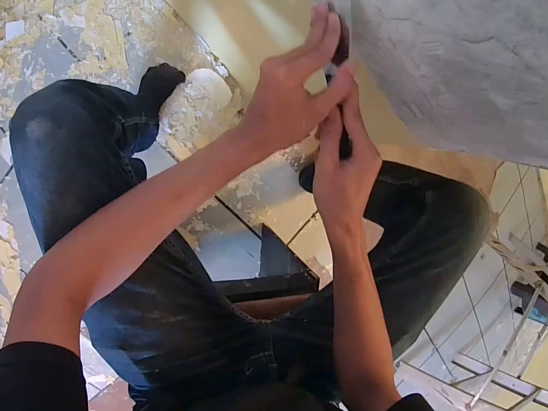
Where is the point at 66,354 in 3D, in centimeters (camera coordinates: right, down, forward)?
(-17.4, 13.6, 23.1)

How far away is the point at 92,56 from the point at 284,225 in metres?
0.694

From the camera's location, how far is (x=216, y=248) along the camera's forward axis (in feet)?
2.992

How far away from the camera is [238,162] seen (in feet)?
0.989

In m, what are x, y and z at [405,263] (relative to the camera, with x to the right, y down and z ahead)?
(0.201, 0.092, 0.483)

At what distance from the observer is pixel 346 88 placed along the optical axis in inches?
11.49

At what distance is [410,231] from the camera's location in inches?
19.62

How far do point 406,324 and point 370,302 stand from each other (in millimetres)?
157

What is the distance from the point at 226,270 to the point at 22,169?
715 millimetres

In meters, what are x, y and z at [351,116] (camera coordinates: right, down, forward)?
(0.075, -0.082, 0.305)

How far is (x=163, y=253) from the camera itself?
38.6 cm

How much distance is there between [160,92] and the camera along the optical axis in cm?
70.1

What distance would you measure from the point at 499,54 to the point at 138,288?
1.363 ft

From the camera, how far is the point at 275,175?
0.913 meters

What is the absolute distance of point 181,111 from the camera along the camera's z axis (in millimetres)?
792

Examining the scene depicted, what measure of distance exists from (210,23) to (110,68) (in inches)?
11.71

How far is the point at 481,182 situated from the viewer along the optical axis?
116.9cm
